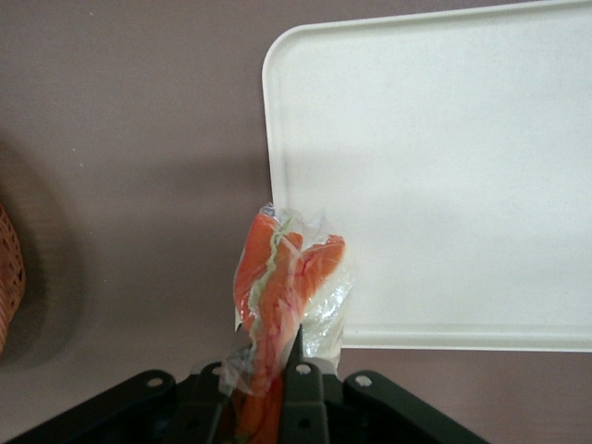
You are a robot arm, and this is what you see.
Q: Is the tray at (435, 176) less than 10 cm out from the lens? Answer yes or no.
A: no
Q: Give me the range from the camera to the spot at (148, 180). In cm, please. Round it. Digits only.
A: 32
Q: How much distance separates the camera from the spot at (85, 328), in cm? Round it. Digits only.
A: 38
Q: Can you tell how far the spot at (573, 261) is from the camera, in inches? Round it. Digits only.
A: 11
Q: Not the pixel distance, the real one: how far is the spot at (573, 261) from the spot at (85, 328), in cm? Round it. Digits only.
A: 46
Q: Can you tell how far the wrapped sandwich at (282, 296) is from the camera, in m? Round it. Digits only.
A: 0.15
